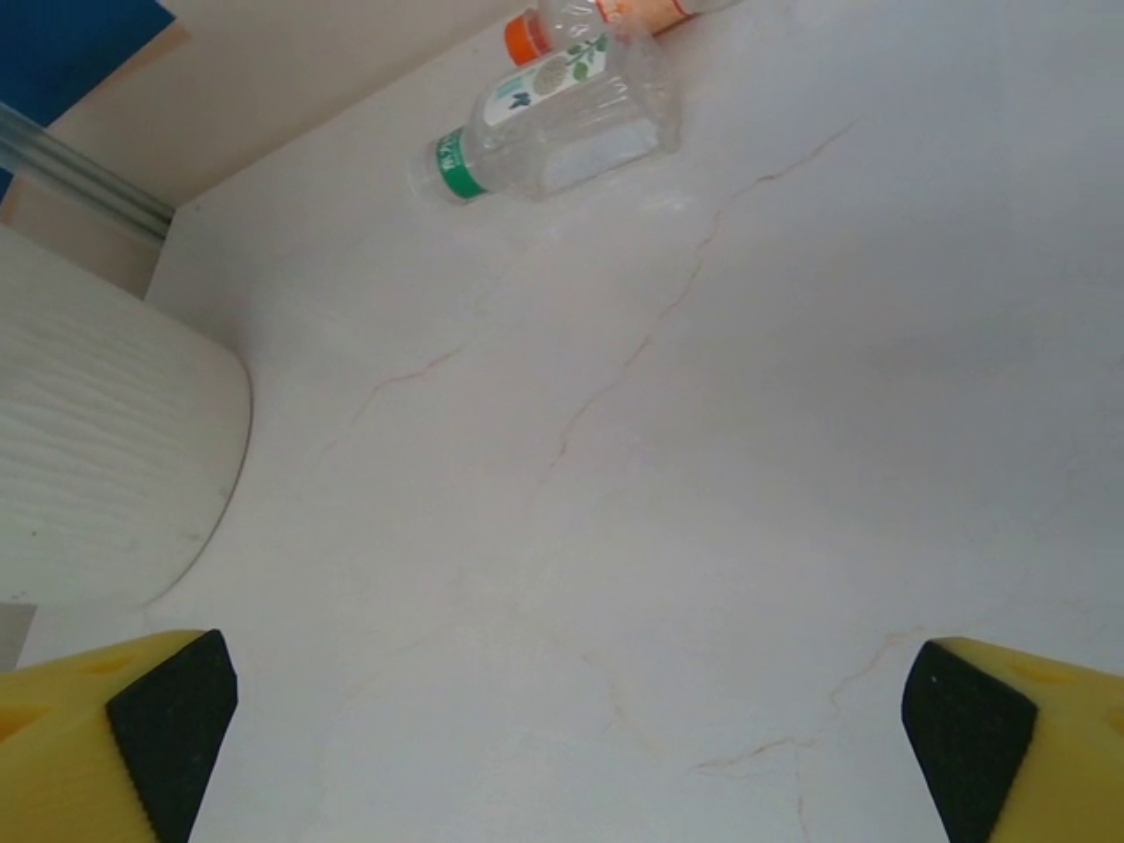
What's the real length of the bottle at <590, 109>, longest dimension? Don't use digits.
Six inches.
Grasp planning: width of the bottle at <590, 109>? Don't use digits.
Three inches.
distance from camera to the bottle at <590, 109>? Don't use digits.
Fourteen inches.
